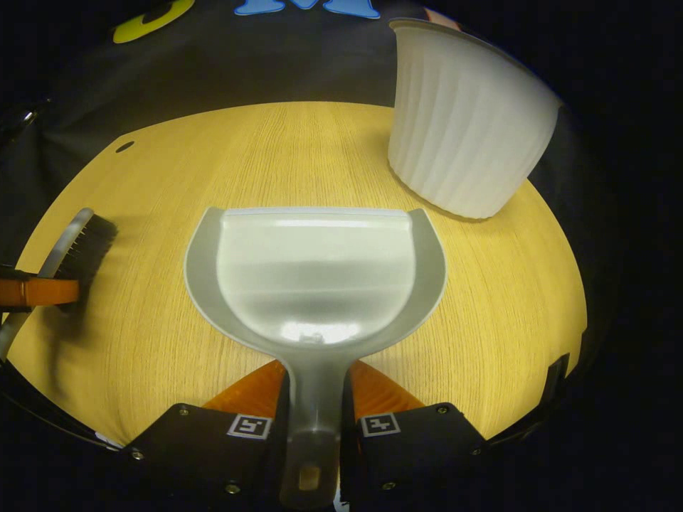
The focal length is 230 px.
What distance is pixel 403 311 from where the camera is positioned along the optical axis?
0.500 ft

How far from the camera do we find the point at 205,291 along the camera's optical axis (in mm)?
127

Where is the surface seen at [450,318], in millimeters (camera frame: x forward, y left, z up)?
(169, -90, -54)

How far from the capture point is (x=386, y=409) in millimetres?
77

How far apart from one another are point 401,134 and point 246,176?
0.572ft

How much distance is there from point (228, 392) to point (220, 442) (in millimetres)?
41

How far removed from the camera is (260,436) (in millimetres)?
51

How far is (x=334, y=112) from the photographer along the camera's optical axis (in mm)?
371

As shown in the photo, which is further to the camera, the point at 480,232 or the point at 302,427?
the point at 480,232

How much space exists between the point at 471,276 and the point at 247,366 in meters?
0.20

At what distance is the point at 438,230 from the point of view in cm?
22.1

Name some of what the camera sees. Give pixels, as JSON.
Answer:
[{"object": "bin", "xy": [467, 121]}]

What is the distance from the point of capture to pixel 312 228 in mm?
179

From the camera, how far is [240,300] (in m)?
0.14

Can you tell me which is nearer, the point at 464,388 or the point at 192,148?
the point at 464,388

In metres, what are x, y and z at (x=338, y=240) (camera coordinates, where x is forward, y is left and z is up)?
(0.177, 0.002, 0.014)

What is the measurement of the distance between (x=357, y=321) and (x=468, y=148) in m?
0.18

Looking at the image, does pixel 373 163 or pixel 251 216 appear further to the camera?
pixel 373 163
